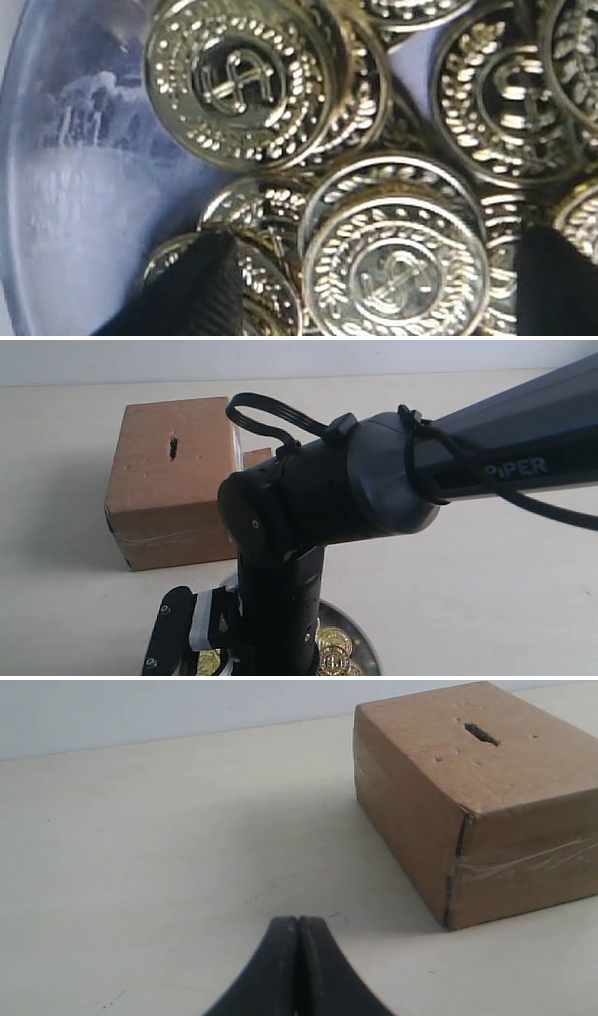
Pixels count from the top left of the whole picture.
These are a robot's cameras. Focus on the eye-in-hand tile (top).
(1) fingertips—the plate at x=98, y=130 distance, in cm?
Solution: Around 6.0 cm, I'd say.
